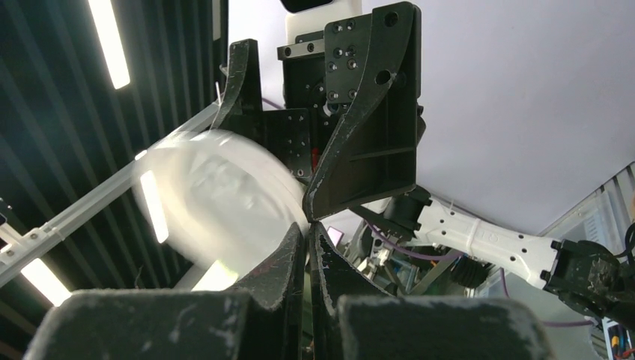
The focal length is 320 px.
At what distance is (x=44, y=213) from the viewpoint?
2.639 m

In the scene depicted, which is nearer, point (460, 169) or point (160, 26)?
point (460, 169)

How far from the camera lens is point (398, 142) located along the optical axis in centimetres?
18.5

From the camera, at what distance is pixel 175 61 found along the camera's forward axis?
3.156 meters

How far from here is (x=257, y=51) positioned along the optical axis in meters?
0.235

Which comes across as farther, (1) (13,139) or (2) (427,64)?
(1) (13,139)

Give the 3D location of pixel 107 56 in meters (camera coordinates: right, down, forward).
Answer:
(-1.616, -0.963, 2.459)

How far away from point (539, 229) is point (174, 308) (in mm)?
947

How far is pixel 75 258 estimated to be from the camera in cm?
293.4

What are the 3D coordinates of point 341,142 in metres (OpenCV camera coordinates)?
(0.011, -0.019, 0.151)

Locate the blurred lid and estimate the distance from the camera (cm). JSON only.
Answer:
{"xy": [217, 202], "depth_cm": 17.2}

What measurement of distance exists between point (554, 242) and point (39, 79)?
2989mm

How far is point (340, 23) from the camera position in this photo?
0.654ft

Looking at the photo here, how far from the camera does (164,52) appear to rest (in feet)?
9.772

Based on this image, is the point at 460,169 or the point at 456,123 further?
the point at 460,169

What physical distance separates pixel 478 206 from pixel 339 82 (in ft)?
2.432

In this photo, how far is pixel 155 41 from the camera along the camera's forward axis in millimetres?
2826

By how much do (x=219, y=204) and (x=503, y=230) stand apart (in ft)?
1.521
